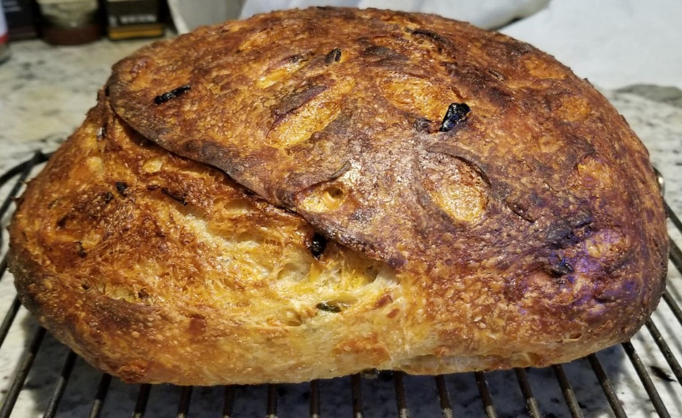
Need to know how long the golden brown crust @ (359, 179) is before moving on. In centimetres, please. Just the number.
24
